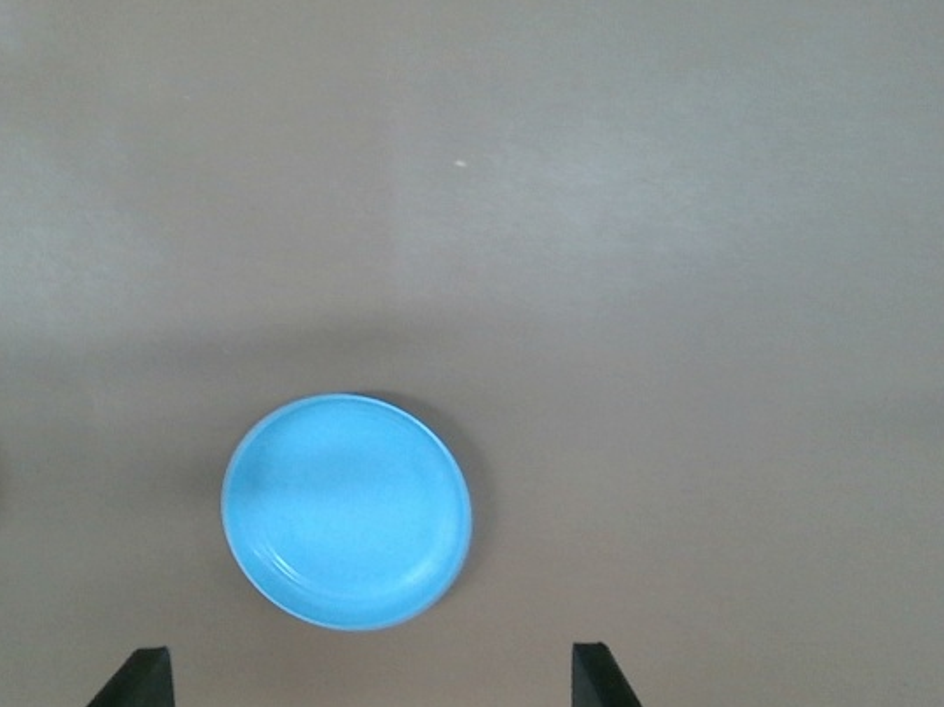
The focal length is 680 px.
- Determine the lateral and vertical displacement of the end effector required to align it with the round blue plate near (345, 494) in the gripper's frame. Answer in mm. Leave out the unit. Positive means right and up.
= [-44, -55]
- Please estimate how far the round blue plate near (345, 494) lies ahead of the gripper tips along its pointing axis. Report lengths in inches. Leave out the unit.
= 15.2
